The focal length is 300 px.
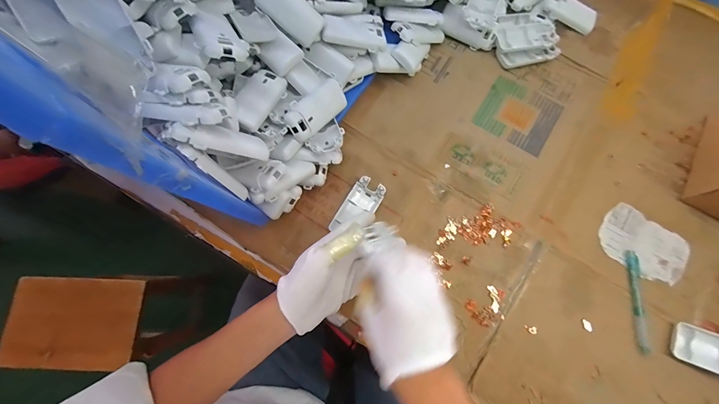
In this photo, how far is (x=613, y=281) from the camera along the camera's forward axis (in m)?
0.406

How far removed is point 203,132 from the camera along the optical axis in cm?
28.7

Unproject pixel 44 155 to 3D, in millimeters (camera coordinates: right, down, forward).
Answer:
(-880, -130, 845)

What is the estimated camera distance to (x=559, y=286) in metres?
0.410

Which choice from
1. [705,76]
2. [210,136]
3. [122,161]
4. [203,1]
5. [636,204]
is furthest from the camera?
[705,76]

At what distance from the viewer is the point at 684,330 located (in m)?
0.383

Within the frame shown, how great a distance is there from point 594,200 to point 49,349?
3.763ft

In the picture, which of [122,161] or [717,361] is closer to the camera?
[122,161]

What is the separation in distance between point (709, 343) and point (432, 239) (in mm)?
355

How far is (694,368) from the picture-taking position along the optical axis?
374 millimetres

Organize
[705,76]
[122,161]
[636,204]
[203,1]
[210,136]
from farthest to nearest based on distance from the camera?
[705,76], [636,204], [203,1], [210,136], [122,161]

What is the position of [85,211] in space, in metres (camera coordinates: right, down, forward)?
(-1.139, 0.038, 1.258)

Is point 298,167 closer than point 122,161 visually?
No

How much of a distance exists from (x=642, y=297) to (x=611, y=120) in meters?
0.259

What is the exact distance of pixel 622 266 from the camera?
1.347ft

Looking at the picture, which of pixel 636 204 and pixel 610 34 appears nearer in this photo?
pixel 636 204

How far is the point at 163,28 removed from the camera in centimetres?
30.9

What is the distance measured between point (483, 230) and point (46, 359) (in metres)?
0.995

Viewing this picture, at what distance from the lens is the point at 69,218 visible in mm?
1241

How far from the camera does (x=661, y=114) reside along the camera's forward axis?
467 mm

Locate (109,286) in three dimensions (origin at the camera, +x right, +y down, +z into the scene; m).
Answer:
(-0.600, 0.204, 0.727)

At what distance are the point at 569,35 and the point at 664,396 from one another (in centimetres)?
54.0

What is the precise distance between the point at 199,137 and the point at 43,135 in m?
0.143
